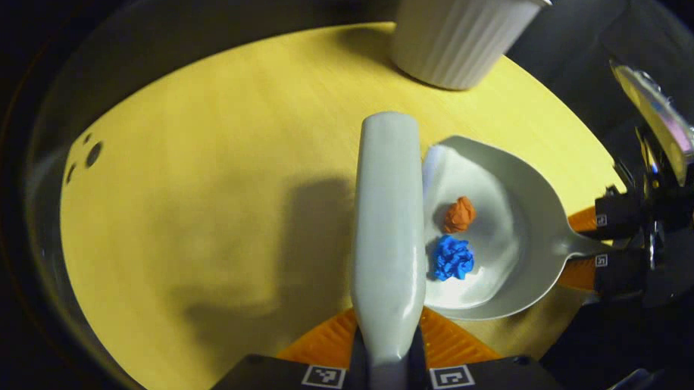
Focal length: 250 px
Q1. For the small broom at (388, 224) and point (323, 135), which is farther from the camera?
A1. point (323, 135)

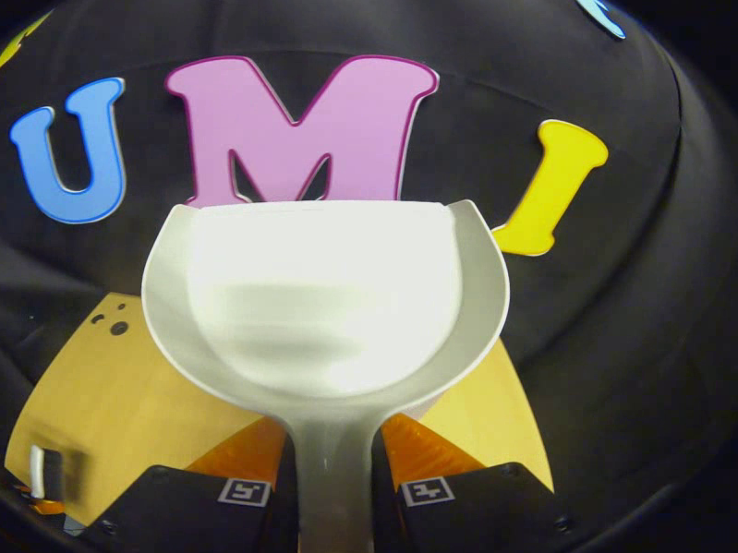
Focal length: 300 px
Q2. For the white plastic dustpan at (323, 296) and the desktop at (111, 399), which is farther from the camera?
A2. the desktop

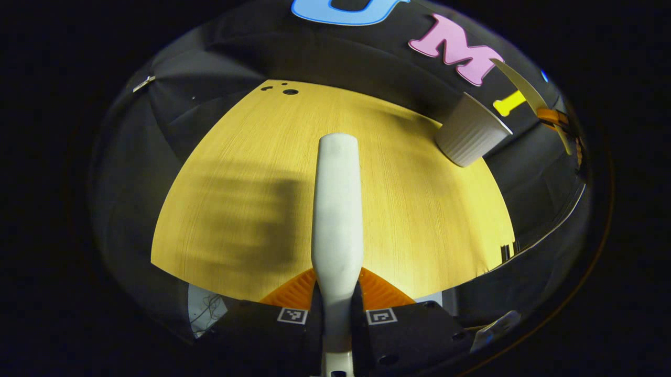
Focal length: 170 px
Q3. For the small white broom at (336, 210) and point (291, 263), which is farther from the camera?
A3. point (291, 263)

